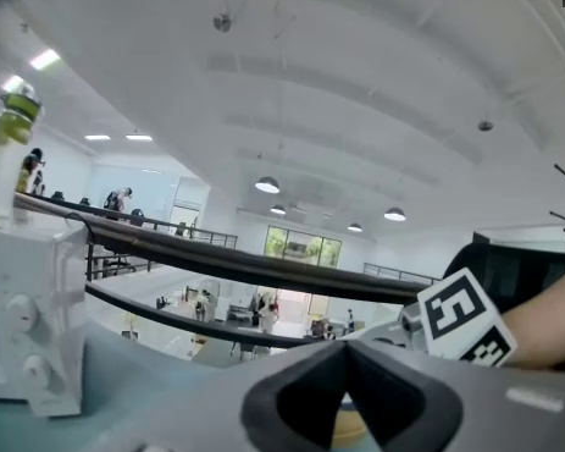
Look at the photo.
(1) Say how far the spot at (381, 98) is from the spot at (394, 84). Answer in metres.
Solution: Best guess: 0.36m.
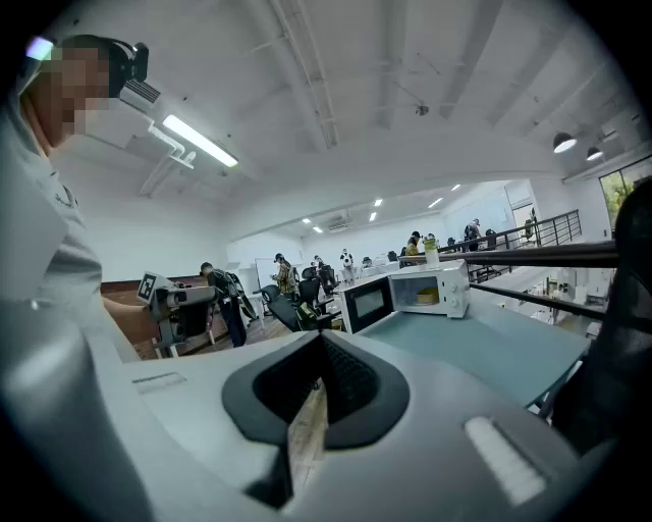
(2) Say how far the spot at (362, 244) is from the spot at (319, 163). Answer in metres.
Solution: Best guess: 3.49m.
